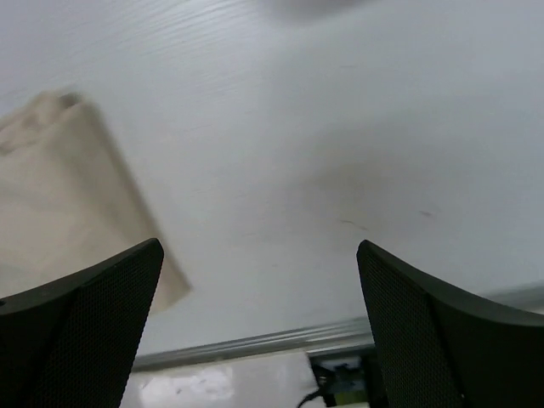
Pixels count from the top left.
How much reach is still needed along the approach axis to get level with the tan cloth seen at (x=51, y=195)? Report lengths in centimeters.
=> 13.6
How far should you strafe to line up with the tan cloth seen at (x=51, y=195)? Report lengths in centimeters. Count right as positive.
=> -21.6
